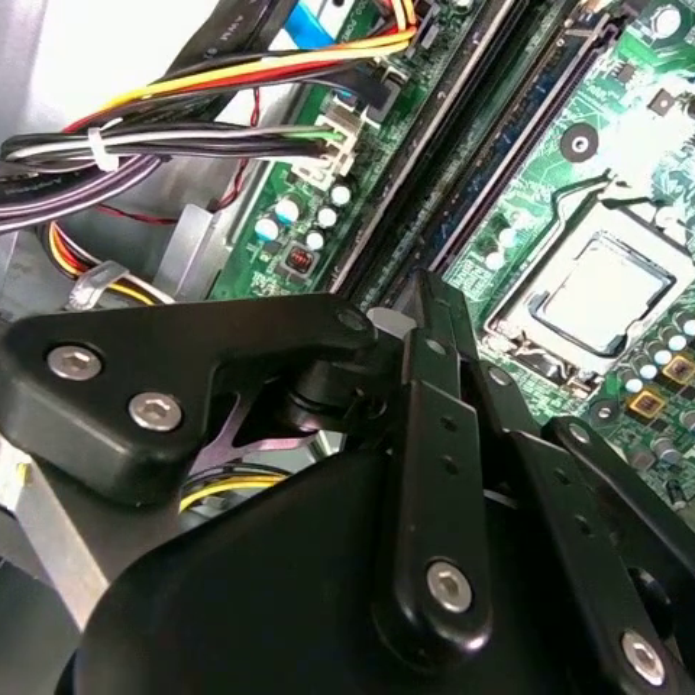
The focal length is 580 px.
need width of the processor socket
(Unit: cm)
~6.9 centimetres.

